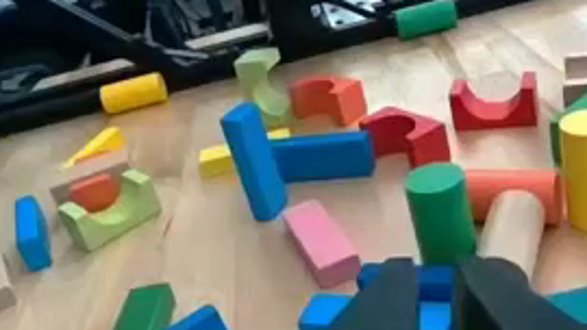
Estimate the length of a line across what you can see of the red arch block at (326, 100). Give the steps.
Real span: about 6.3 cm
Edge pixels: (290, 100), (364, 100)
Apparent span = 364 - 290 = 74 px
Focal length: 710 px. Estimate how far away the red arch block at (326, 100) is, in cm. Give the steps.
Distance from the camera = focal length * real span / apparent span = 710 * 6.3 / 74 = 60.4 cm
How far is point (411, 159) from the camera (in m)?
0.474
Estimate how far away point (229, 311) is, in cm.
37.6
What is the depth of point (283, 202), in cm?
46.5
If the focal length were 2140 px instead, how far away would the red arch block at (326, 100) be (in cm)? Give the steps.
Distance from the camera = focal length * real span / apparent span = 2140 * 6.3 / 74 = 182.2 cm
